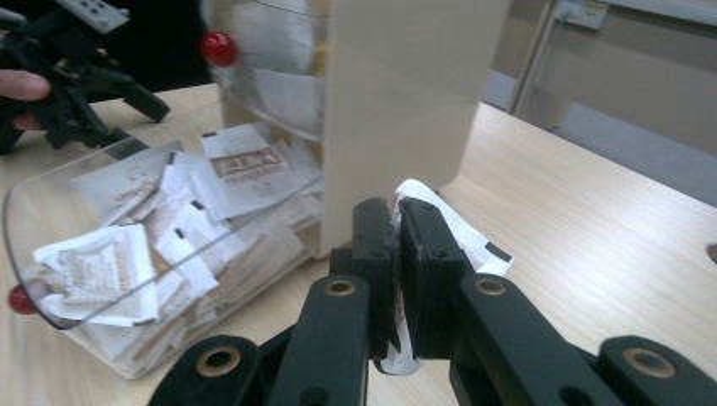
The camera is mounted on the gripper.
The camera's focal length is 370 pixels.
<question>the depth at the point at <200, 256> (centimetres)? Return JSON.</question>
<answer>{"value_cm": 19.9}</answer>
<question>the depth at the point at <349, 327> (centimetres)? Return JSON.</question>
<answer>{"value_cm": 6.0}</answer>
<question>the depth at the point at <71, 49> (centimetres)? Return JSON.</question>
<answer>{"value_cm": 28.5}</answer>
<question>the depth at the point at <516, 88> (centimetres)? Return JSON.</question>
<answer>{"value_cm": 149.1}</answer>
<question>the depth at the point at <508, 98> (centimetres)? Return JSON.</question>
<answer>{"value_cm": 156.3}</answer>
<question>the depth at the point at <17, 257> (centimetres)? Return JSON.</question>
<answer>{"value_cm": 17.3}</answer>
